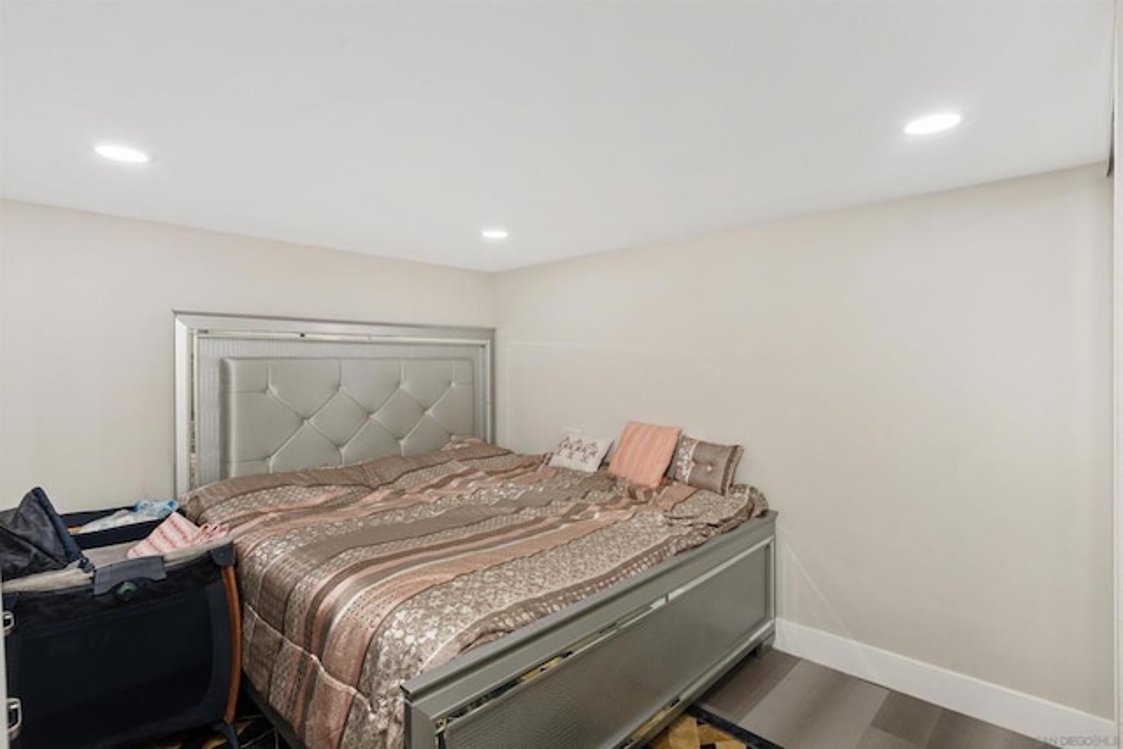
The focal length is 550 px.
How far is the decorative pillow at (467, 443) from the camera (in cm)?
405.5
